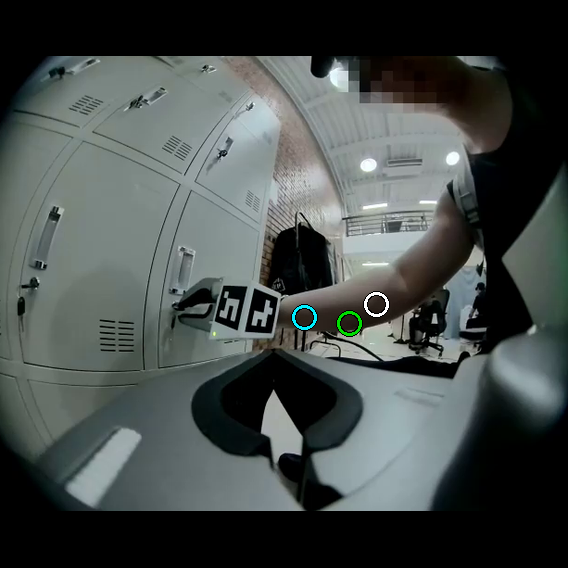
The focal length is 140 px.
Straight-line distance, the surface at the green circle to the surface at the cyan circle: 8.0 centimetres.
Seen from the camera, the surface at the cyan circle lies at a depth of 23.8 centimetres.
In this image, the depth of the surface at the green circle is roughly 22.6 centimetres.
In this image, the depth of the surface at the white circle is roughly 20.9 centimetres.
